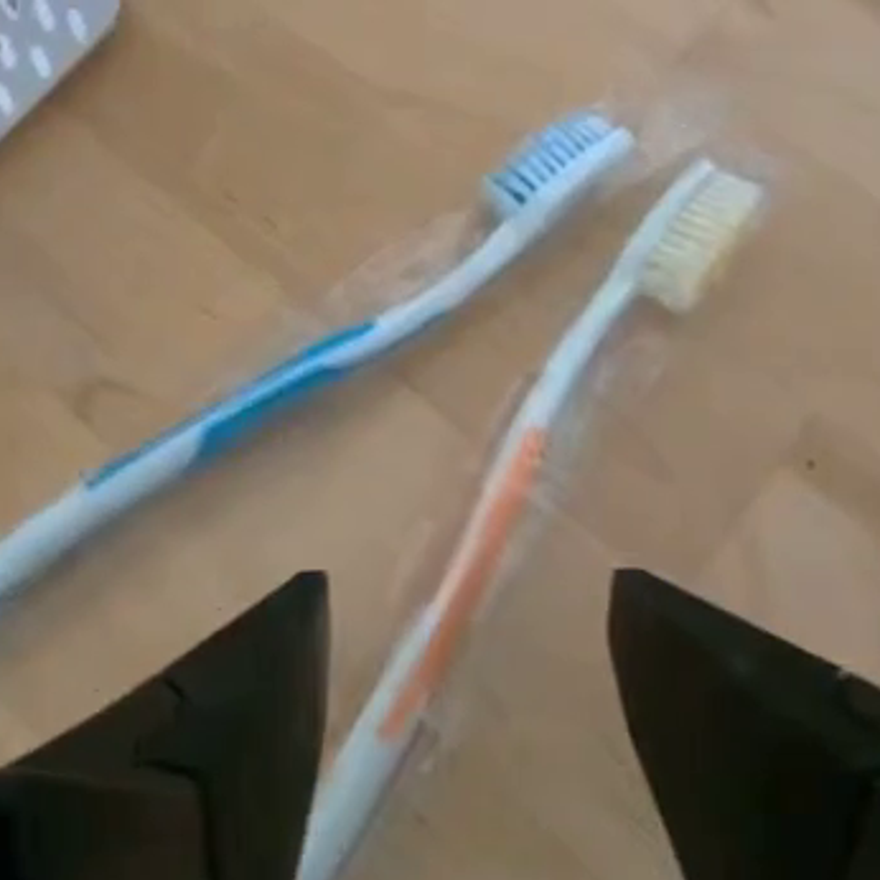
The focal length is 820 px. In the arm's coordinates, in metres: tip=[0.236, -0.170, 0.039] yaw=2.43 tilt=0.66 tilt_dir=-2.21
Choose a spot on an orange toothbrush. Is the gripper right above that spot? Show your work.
Orange toothbrush: at (525, 484)
Where the gripper would land: (459, 630)
Gap right in the picture ≈ 0.014 m
Gap up in the picture ≈ 0.027 m
Picture right, in the arm's axes = (cos(yaw), sin(yaw)) = (cos(2.43), sin(2.43)) = (-0.757, 0.653)
Picture up, in the arm's axes = (-sin(yaw), cos(yaw)) = (-0.653, -0.757)
Move = gap right × picture right + gap up × picture up = 0.014 × (-0.757, 0.653) + 0.027 × (-0.653, -0.757) = (-0.028, -0.011) m
Goal = tip + move = (0.236, -0.170) + (-0.028, -0.011) = (0.208, -0.181) m
Length of the move = √((-0.028)² + (-0.011)²) = 0.030 m
Lined up (within 0.02 m)? 0.030 ≥ 0.02, so no
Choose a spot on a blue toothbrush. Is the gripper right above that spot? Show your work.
Blue toothbrush: at (235, 420)
Where the gripper would land: (459, 630)
Gap right in the picture ≈ -0.042 m
Gap up in the picture ≈ 0.039 m
Picture right, in the arm's axes = (cos(yaw), sin(yaw)) = (cos(2.43), sin(2.43)) = (-0.757, 0.653)
Picture up, in the arm's axes = (-sin(yaw), cos(yaw)) = (-0.653, -0.757)
Move = gap right × picture right + gap up × picture up = -0.042 × (-0.757, 0.653) + 0.039 × (-0.653, -0.757) = (0.006, -0.057) m
Goal = tip + move = (0.236, -0.170) + (0.006, -0.057) = (0.242, -0.227) m
Length of the move = √(0.006² + (-0.057)²) = 0.057 m
Lined up (within 0.02 m)? 0.057 ≥ 0.02, so no
